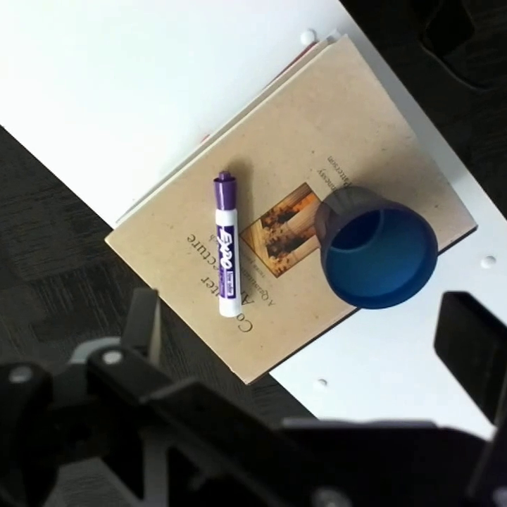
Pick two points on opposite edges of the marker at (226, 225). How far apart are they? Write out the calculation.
Physical size ≈ 12.3 cm
Edge pixels: (224, 171), (231, 317)
Size in the image = √((231 - 224)² + (317 - 171)²) = 146 px
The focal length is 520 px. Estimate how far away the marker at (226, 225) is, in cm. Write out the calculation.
Distance from the camera = focal length × physical size / size in the image = 520 × 12.3 / 146 = 43.8 cm
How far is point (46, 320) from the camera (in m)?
1.279
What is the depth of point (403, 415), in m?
0.625
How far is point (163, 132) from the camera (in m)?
0.491
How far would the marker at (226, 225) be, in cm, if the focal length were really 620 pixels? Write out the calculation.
Distance from the camera = focal length × physical size / size in the image = 620 × 12.3 / 146 = 52.2 cm
